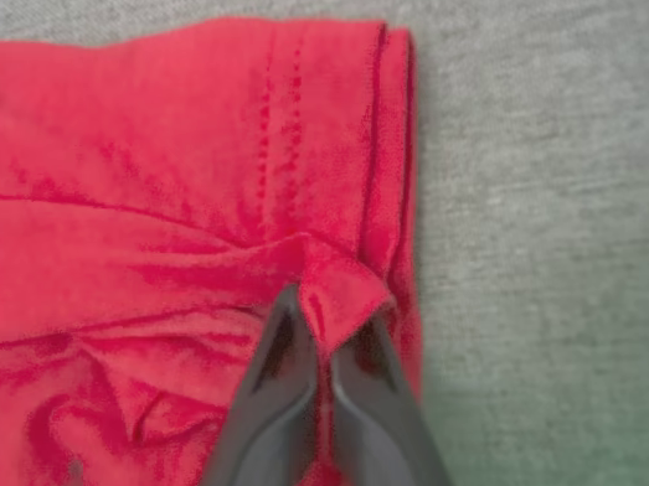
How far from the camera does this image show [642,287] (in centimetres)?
8.9

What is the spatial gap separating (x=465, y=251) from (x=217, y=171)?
4.4 centimetres

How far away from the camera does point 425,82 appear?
0.333 ft

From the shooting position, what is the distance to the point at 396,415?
0.239 ft

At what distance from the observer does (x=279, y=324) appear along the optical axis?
0.09m

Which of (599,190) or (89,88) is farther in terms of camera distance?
(89,88)

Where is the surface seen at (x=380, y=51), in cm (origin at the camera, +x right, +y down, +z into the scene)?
(0.9, -3.2, 10.1)

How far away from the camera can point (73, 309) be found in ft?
0.36

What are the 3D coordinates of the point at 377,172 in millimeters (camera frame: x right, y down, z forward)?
(9, -12, 100)

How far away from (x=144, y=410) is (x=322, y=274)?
42 mm

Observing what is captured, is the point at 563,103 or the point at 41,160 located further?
the point at 41,160

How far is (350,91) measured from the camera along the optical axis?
10.0 centimetres

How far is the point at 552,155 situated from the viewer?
9.5 centimetres

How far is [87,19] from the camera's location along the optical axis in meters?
0.12

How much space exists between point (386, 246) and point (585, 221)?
30mm

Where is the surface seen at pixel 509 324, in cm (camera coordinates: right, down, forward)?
(2.9, 1.3, 9.4)

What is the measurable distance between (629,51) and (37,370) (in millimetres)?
117

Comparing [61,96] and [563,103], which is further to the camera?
[61,96]

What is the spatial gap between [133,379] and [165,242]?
26 mm

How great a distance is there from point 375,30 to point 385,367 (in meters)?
0.06

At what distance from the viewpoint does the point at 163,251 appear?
0.350 ft
